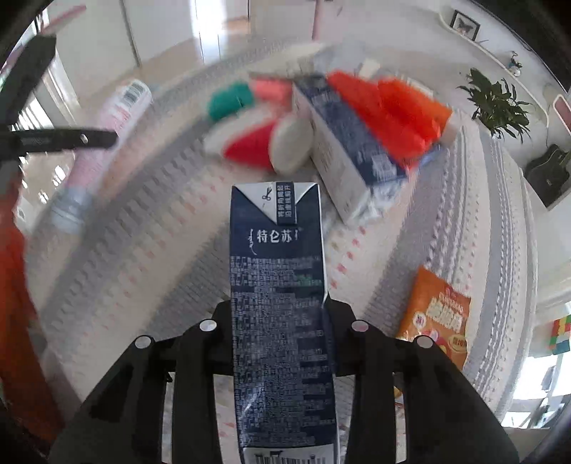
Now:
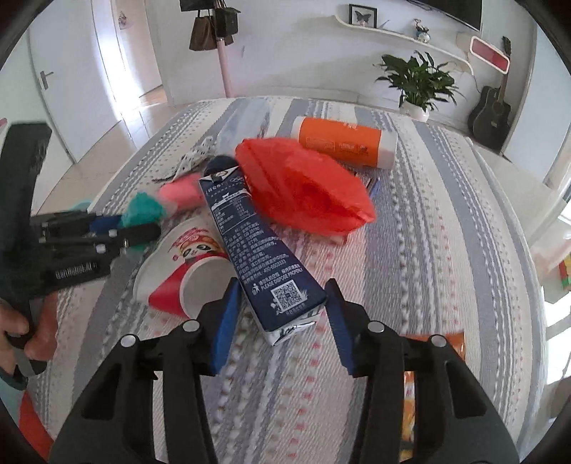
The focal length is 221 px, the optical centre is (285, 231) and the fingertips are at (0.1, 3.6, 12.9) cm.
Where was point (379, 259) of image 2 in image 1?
[421, 205]
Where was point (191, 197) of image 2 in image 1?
[278, 96]
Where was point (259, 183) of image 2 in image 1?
[353, 97]
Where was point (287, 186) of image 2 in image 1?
[377, 107]
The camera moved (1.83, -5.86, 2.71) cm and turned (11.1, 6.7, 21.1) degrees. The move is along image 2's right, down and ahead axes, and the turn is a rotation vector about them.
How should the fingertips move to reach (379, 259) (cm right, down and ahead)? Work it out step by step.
Match in image 1: (421, 205)
Lens distortion: too large to triangulate
Depth ≈ 18.1 cm
Right of the camera ≈ 8.4 cm
Down from the camera ≈ 2.4 cm
Offset = (right, down, depth) − fingertips = (8.4, 2.4, 18.1) − (0.1, 3.6, 12.9) = (8.3, -1.2, 5.2) cm
Between the fingers? no
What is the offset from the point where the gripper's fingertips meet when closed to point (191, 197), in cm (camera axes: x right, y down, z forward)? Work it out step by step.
Match in image 1: (278, 96)
Lens distortion: too large to triangulate
Depth ≈ 20.7 cm
Right of the camera ≈ -9.5 cm
Down from the camera ≈ -3.5 cm
Offset = (right, down, depth) − fingertips = (-9.5, -3.5, 20.7) − (0.1, 3.6, 12.9) = (-9.6, -7.1, 7.8) cm
Between the fingers? no
